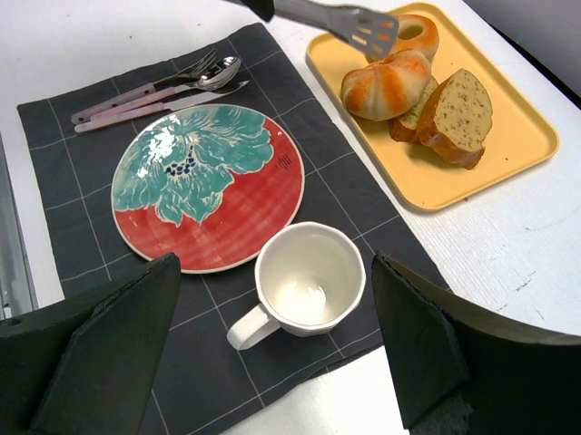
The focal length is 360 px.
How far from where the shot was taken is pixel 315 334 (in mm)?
324

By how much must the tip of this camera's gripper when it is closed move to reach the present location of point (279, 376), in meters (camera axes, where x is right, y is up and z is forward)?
(-0.005, -0.128, 0.184)

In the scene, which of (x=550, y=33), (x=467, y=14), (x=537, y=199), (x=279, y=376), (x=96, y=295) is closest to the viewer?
(x=96, y=295)

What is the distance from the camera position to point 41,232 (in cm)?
40.7

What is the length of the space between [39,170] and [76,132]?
0.217 feet

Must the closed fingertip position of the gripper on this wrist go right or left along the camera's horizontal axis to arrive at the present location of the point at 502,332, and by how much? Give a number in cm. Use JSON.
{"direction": "right", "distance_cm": 5.1}

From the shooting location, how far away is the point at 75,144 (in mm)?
452

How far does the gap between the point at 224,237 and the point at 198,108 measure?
174mm

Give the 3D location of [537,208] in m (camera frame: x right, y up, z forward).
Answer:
(0.287, 0.016, 0.409)

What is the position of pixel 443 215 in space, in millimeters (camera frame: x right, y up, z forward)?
(175, 9, 407)

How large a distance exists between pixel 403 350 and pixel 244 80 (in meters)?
0.456

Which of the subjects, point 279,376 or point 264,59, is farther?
point 264,59

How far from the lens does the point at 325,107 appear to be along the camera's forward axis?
47.5cm

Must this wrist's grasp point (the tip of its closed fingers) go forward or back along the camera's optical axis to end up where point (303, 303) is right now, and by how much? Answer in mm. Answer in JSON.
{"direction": "forward", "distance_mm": 198}

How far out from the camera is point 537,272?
0.379m

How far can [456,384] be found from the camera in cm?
8.4

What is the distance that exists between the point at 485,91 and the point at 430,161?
111mm

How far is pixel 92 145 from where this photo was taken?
1.480ft

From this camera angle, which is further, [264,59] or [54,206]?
[264,59]

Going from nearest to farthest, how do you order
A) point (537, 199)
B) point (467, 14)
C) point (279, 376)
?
1. point (279, 376)
2. point (537, 199)
3. point (467, 14)

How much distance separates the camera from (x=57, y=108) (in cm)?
47.5

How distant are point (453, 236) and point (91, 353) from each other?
15.47 inches

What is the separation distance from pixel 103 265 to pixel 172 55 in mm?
321

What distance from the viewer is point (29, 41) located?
534mm

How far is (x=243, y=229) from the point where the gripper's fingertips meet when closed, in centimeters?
24.3

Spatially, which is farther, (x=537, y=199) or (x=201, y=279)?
(x=537, y=199)

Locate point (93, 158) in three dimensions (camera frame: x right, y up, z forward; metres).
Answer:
(-0.247, 0.082, 0.443)
